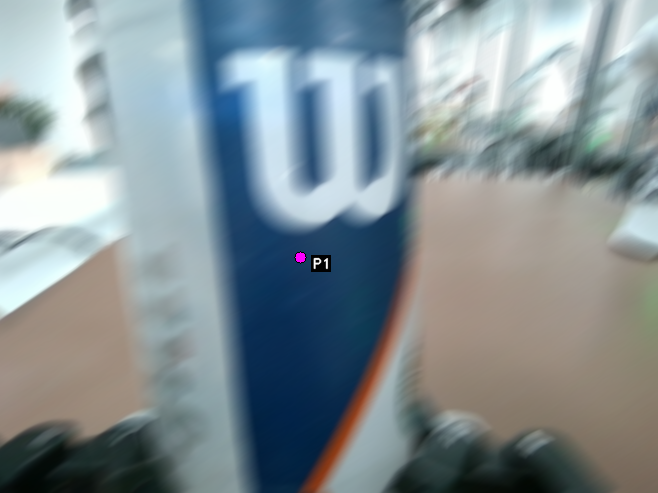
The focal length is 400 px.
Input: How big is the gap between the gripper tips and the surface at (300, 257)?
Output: about 11.0 centimetres
